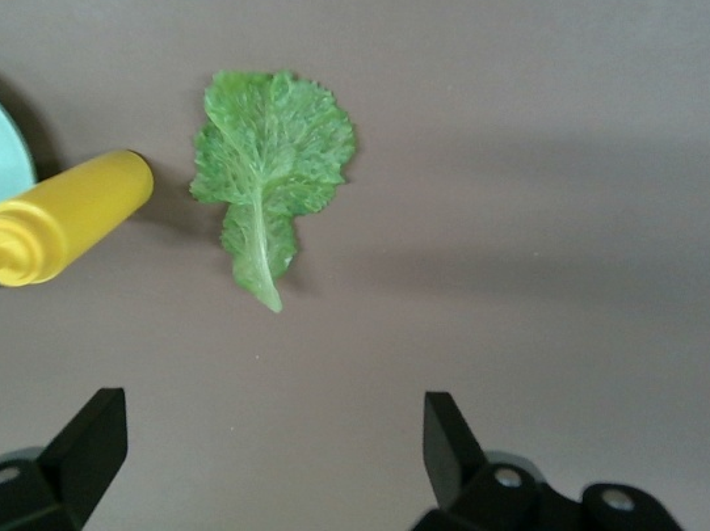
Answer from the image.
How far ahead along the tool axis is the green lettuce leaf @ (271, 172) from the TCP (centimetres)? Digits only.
21.1

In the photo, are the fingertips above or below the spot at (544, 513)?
above

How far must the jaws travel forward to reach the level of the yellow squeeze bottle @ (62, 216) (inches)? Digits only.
4.6

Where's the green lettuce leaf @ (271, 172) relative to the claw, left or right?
left

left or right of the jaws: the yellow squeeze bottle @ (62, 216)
left

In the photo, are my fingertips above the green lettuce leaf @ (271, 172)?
no

